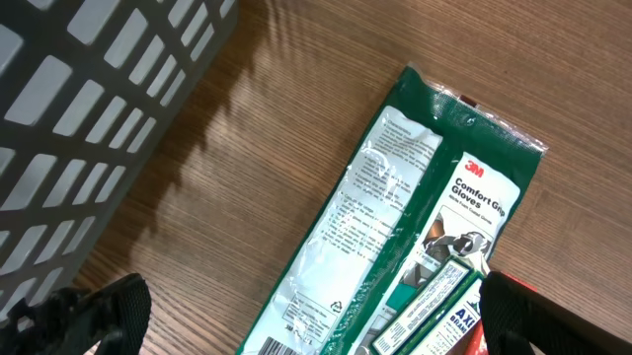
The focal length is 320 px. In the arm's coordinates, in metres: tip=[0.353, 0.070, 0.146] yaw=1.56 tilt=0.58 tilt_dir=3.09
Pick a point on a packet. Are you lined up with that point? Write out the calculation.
Packet: at (339, 281)
Going straight down, the gripper lands at: (310, 247)
Gap right in the image ≈ 0.021 m
Gap up in the image ≈ -0.024 m
Image right, in the arm's axes = (cos(yaw), sin(yaw)) = (cos(1.56), sin(1.56)) = (0.011, 1.000)
Image up, in the arm's axes = (-sin(yaw), cos(yaw)) = (-1.000, 0.011)
Move = gap right · image right + gap up · image up = 0.021 · (0.011, 1.000) + (-0.024) · (-1.000, 0.011) = (0.024, 0.021) m
New position = tip + move = (0.353, 0.070) + (0.024, 0.021) = (0.377, 0.091) m
Length of the move = √(0.024² + 0.021²) = 0.032 m
Lined up (within 0.02 m)? 0.032 ≥ 0.02, so no
